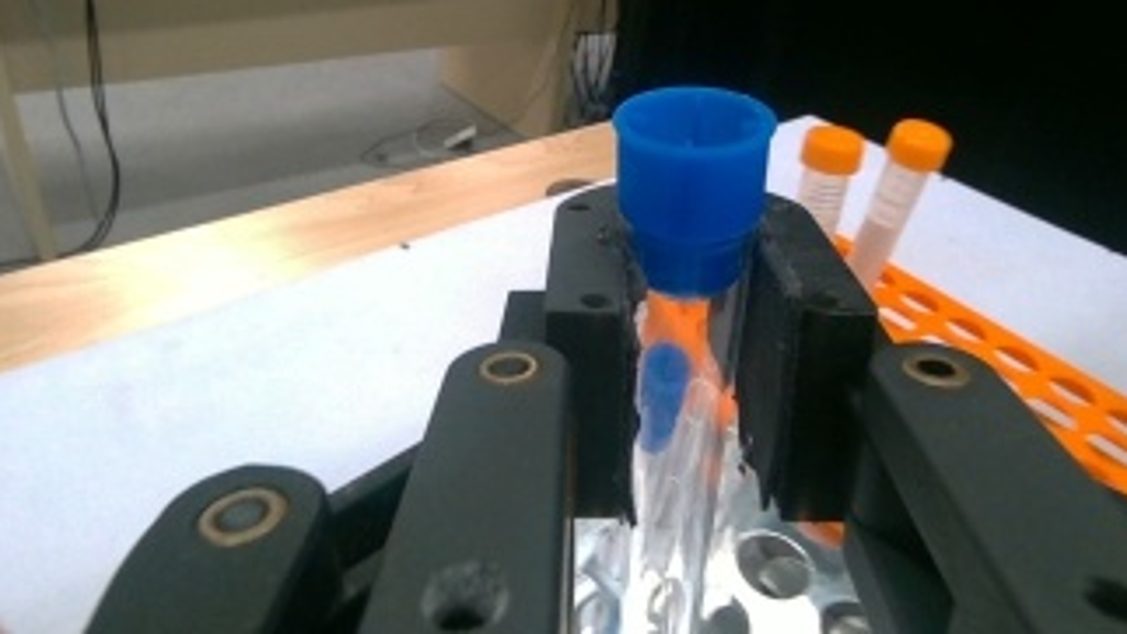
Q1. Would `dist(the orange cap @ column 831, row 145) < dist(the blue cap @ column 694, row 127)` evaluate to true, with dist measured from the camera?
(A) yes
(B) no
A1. (B)

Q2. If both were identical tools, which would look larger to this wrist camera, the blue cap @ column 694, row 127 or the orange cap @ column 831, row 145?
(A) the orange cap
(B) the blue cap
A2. (B)

